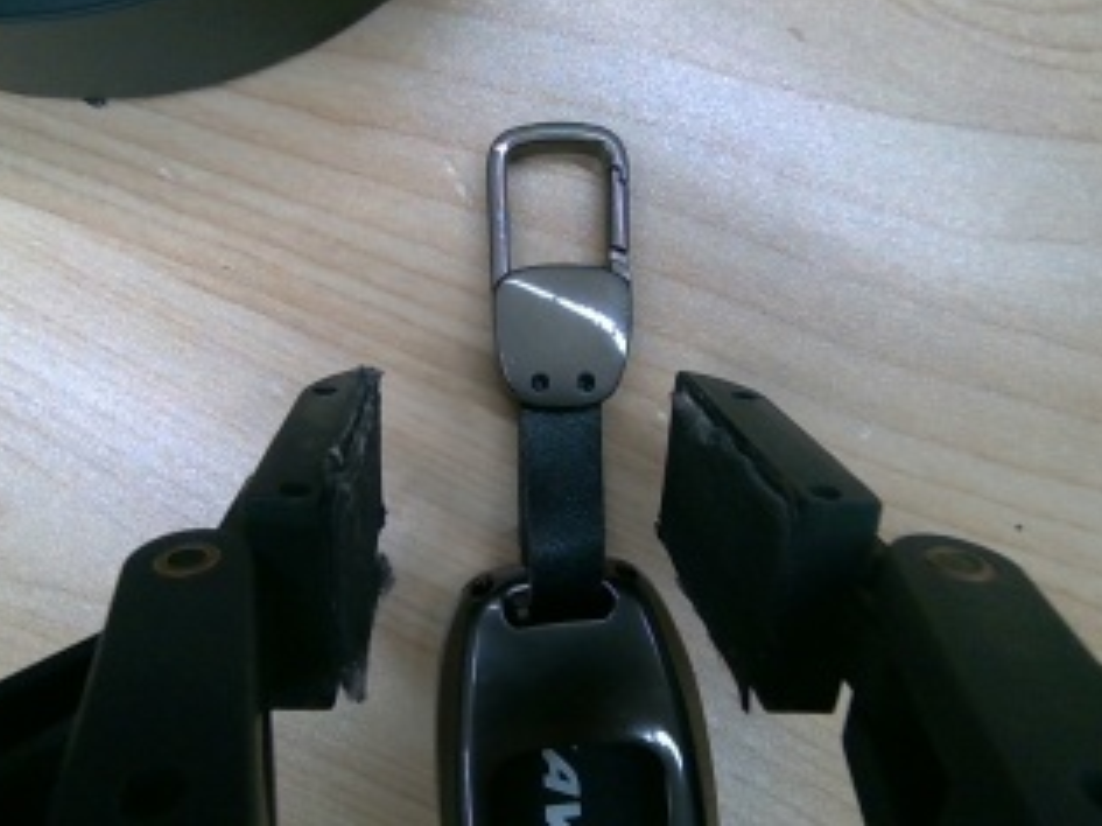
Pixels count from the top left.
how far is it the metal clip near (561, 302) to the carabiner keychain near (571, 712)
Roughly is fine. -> 5cm.
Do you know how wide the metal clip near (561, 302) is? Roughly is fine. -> 2cm.
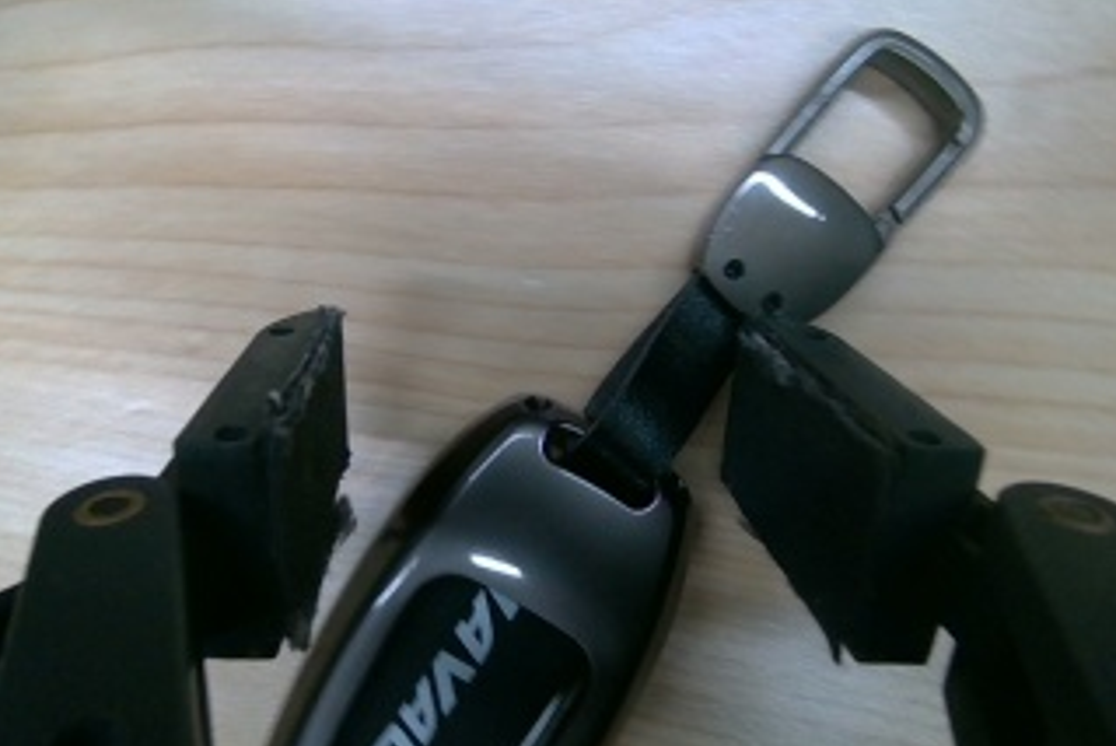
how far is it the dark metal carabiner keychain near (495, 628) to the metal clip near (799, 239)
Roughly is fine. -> 6cm.
